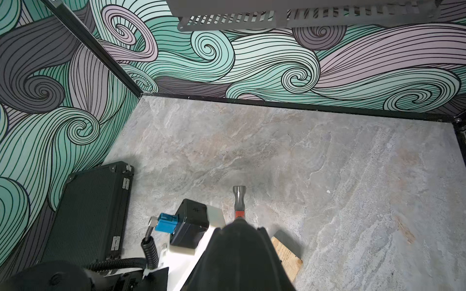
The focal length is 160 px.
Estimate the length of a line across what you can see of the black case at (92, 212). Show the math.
True span ≈ 21.8 cm
Endpoints: (57, 207), (125, 218)
Span in pixels = √((125 - 57)² + (218 - 207)²) = 69 px
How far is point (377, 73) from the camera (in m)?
0.45
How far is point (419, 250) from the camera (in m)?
0.37
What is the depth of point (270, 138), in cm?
55.4
